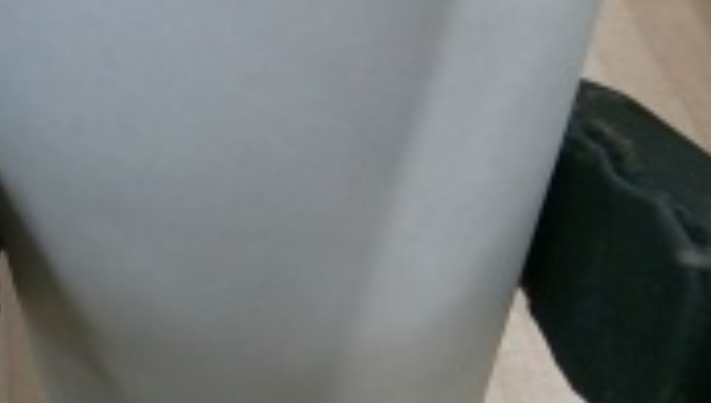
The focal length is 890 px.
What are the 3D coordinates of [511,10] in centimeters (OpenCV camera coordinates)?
(1.0, -1.3, 6.3)

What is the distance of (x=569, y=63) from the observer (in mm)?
73

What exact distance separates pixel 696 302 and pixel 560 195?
0.02m

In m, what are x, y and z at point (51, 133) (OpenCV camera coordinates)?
(-0.023, -0.005, 0.066)

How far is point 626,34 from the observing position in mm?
182

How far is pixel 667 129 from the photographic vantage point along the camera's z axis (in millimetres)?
91

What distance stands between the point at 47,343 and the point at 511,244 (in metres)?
0.04

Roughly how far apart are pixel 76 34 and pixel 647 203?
0.05 meters

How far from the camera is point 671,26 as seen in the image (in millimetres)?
183

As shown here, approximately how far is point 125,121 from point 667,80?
139 mm

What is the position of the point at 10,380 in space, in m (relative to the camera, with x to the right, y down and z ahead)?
(-0.061, 0.032, 0.154)

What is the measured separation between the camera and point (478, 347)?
9.1 centimetres

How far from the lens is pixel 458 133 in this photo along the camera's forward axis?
2.68 inches

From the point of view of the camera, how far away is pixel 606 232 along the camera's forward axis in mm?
85

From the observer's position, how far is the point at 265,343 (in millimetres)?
77

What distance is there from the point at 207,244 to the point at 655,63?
0.13m

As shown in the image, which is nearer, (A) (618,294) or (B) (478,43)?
(B) (478,43)

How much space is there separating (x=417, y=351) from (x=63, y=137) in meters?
0.04

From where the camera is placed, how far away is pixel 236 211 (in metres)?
0.07

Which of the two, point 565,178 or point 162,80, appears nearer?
point 162,80

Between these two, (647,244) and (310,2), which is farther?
(647,244)
